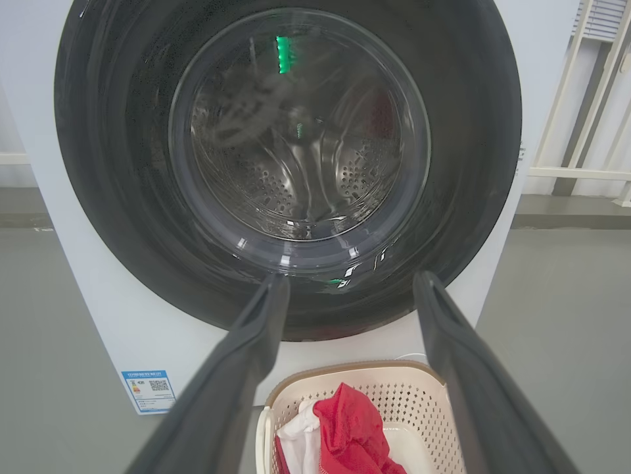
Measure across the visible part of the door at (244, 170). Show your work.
True size ≈ 49.9 cm
Opposite edges: (67, 170), (514, 170)
Apparent size = 514 − 67 = 447 px
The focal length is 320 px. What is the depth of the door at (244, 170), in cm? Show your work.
Depth = focal length × true size ÷ apparent size = 320 × 49.9 ÷ 447 = 35.7 cm
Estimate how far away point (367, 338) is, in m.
0.55
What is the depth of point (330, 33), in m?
0.33
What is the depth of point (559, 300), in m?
1.00
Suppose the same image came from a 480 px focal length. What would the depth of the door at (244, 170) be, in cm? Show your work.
Depth = focal length × true size ÷ apparent size = 480 × 49.9 ÷ 447 = 53.6 cm
